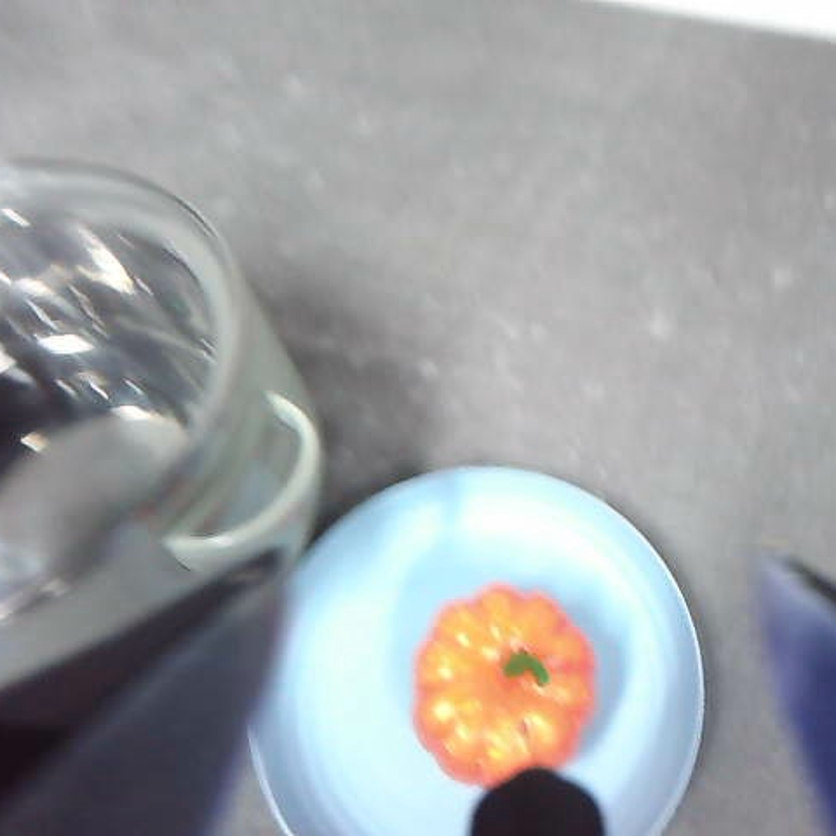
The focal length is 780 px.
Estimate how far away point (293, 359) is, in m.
0.481
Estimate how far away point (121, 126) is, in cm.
61.5
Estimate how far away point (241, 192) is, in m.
0.569
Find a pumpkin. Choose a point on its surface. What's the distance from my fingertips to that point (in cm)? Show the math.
Where the fingertips would meet: at (523, 567), depth: about 13.4 cm
Pumpkin: at (505, 685), depth: about 31.3 cm
Forward = object depth - fingertip depth = 31.3 - 13.4 = 17.9 cm
Right of the fingertips: about -0.7 cm
Down from the fingertips: about 8.2 cm
Total distance = sqrt(forward^2 + right^2 + down^2) = sqrt(17.9^2 + (-0.7)^2 + 8.2^2) = 19.7 cm
